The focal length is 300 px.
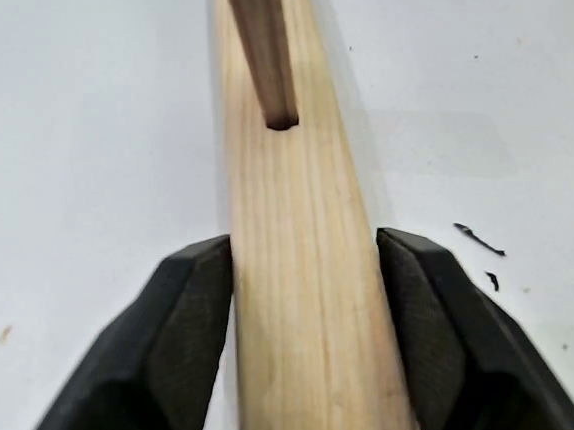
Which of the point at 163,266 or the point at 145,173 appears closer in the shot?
the point at 163,266

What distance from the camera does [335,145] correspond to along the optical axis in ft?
0.330

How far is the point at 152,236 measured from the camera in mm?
114

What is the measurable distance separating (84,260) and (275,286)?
78mm

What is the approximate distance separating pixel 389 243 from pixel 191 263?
0.172 feet

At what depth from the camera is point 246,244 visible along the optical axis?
0.089m

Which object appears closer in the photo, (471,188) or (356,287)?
(356,287)

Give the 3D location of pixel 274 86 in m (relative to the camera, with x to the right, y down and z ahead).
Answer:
(-0.004, -0.038, 0.091)

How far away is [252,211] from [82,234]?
0.073m

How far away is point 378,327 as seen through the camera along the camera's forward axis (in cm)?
7.5

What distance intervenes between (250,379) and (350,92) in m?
0.123

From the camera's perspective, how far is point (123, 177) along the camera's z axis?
125mm

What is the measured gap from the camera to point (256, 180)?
9.7 cm

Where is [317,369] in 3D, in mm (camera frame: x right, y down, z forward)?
(7, 38, 72)

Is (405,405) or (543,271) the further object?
(543,271)

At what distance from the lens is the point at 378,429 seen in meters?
0.066

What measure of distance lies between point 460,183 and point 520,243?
29mm

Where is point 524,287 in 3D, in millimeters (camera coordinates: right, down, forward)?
(79, 24, 99)

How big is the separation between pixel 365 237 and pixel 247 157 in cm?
4.6

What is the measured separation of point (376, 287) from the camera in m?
0.081

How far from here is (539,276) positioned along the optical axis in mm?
100
